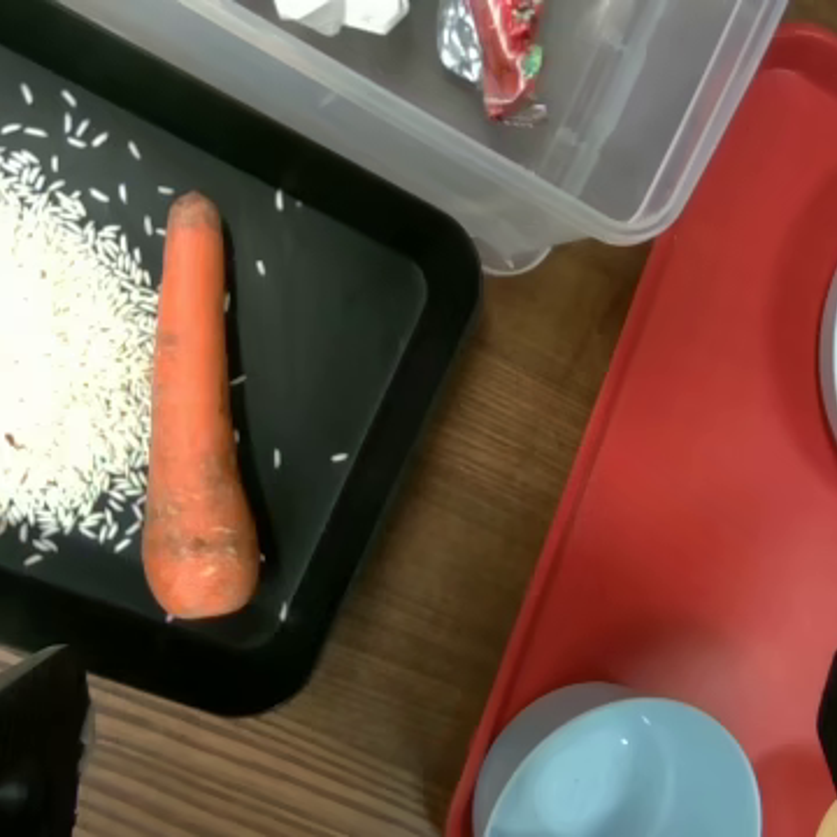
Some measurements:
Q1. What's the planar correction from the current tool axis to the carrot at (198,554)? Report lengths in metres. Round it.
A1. Go 0.09m left and 0.07m down.

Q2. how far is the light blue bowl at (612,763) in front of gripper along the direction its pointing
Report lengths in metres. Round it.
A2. That'd be 0.16m.

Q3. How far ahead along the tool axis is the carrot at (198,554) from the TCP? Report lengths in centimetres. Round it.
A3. Still 13cm.

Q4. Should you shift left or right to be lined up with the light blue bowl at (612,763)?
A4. For the light blue bowl at (612,763), it's right.

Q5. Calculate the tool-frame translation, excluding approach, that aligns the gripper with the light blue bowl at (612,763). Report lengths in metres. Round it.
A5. It's 0.07m right and 0.21m down.

